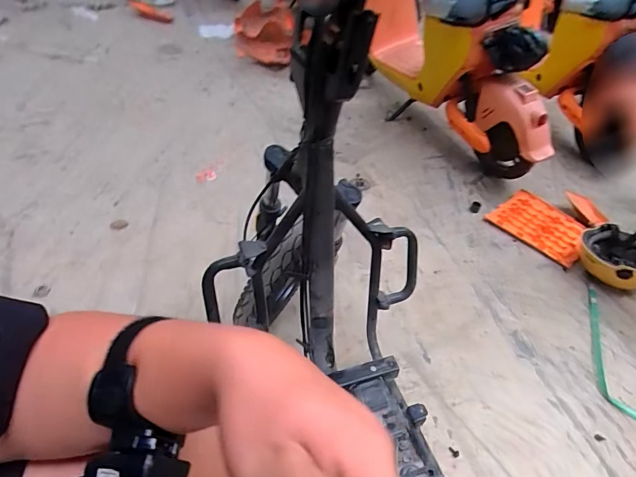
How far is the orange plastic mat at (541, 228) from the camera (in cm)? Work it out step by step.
Edge pixels: (495, 207), (579, 257)
Physical size ≈ 36.9 cm
Size in pixels = √((579 - 495)² + (257 - 207)²) = 98 px
Focal length ≈ 390 px
Depth = focal length · physical size / size in pixels = 390 · 36.9 / 98 = 146.8 cm
